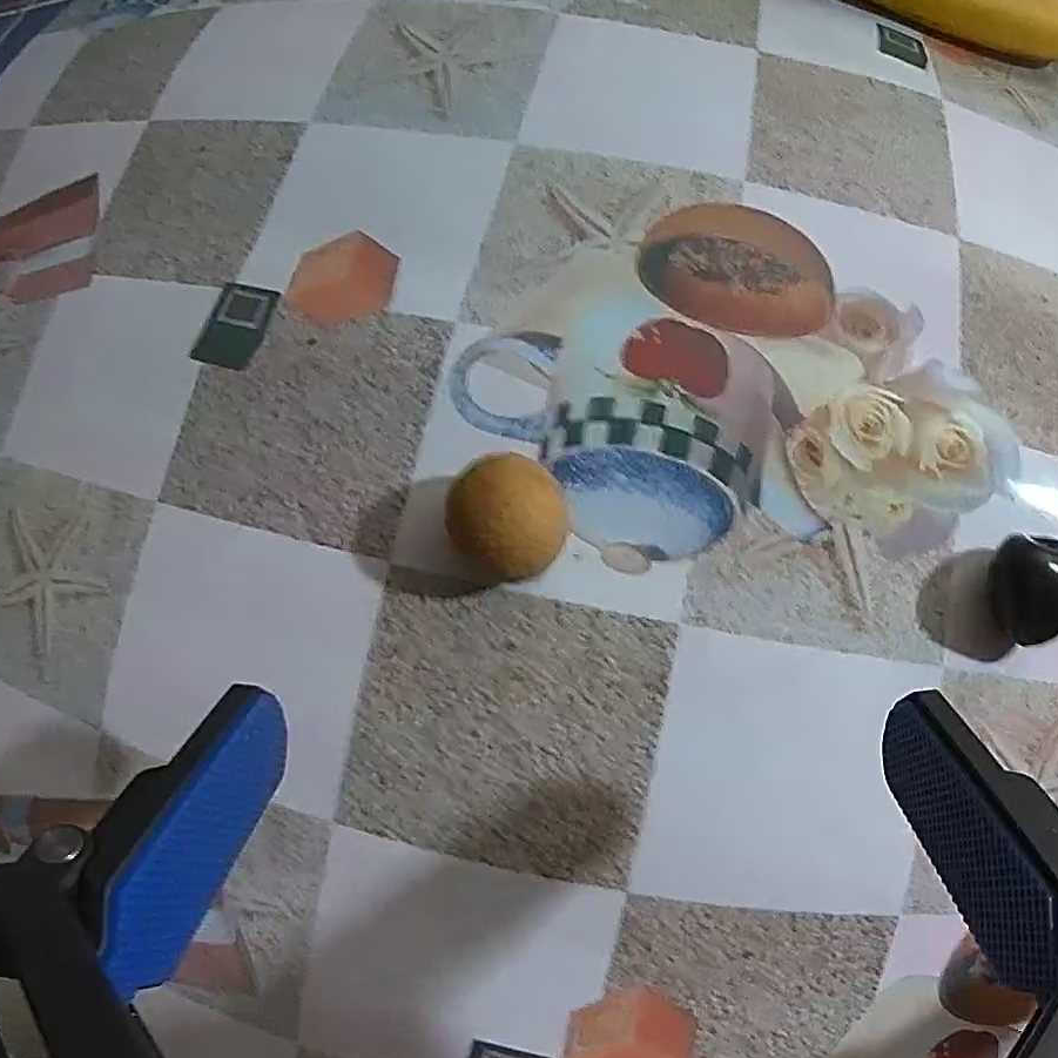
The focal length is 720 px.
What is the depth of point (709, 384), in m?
0.173
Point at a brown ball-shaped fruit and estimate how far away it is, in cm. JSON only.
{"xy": [504, 513], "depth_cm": 14.2}
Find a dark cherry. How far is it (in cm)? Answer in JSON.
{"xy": [1038, 577], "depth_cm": 14.1}
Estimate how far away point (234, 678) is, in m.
0.151
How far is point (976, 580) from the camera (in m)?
0.161
